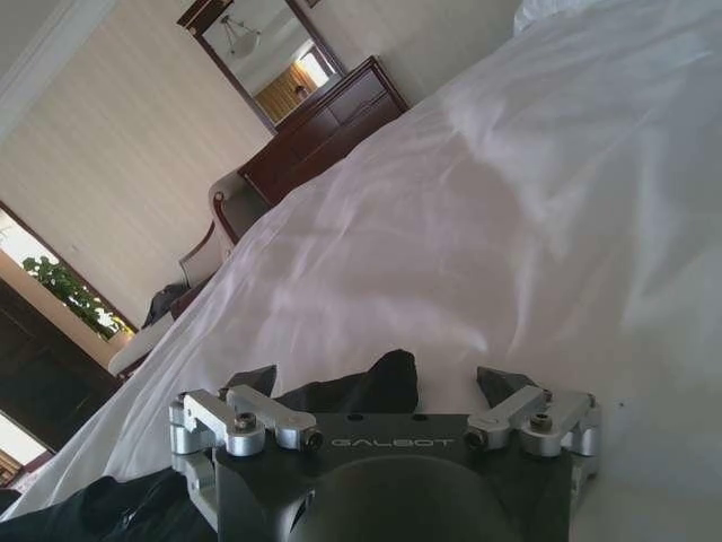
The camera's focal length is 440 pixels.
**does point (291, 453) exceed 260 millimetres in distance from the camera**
Nope

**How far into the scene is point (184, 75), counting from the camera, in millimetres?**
3245 millimetres

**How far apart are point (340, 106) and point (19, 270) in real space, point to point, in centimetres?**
399.4 centimetres

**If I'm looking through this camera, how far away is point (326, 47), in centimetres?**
302.3 centimetres

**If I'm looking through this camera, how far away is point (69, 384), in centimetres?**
443.7 centimetres

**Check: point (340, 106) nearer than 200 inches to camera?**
Yep

